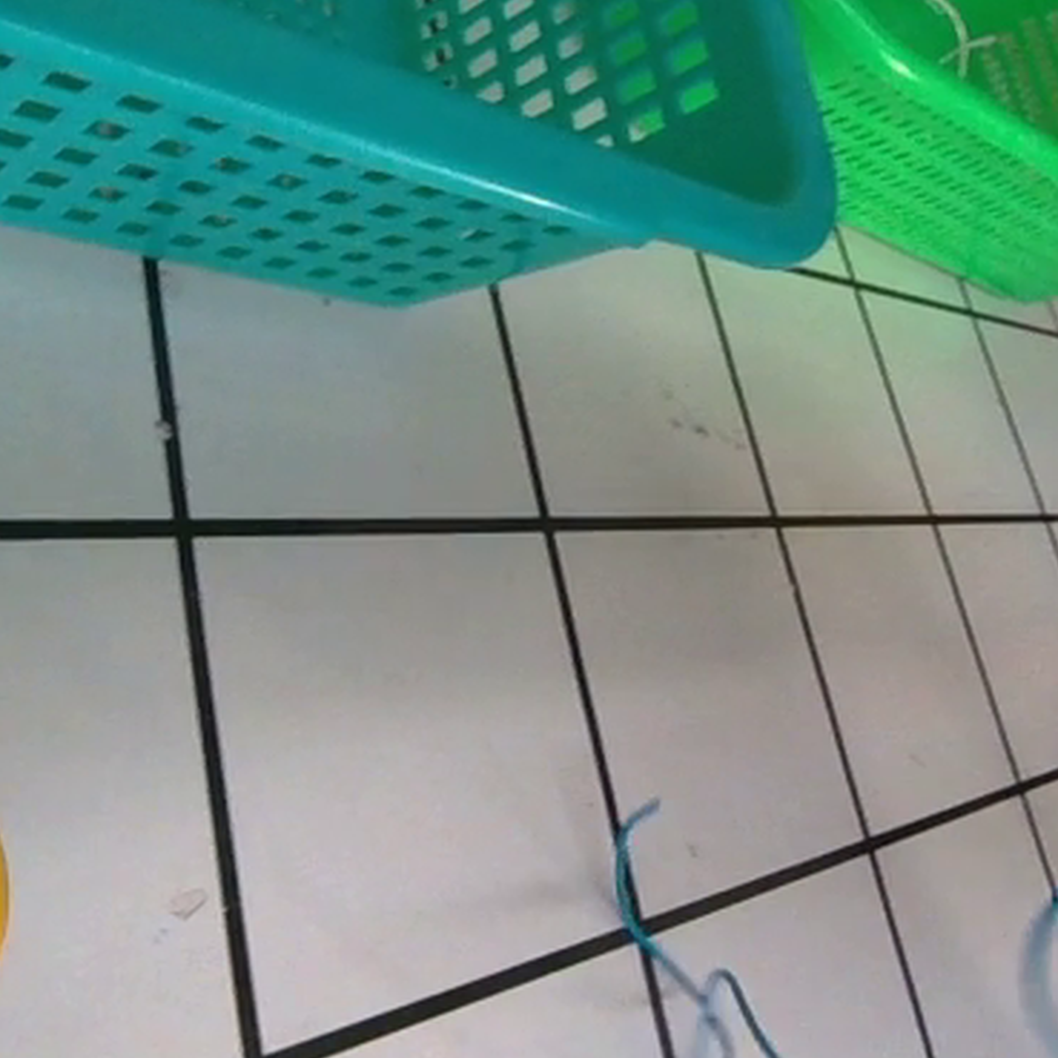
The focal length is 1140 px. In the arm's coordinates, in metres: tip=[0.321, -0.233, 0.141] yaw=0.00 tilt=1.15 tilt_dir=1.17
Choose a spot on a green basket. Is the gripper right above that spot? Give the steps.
Green basket: at (1053, 173)
Spot straight below the gripper: (9, 972)
Error right in the image ≈ 0.244 m
Error up in the image ≈ 0.251 m
Image right, in the arm's axes = (cos(yaw), sin(yaw)) = (cos(0.00), sin(0.00)) = (1.000, 0.000)
Image up, in the arm's axes = (-sin(yaw), cos(yaw)) = (0.000, 1.000)
Move = error right × image right + error up × image up = 0.244 × (1.000, 0.000) + 0.251 × (0.000, 1.000) = (0.244, 0.251) m
Goal = tip + move = (0.321, -0.233) + (0.244, 0.251) = (0.565, 0.018) m
Length of the move = √(0.244² + 0.251²) = 0.350 m
Lined up (within 0.02 m)? 0.350 ≥ 0.02, so no
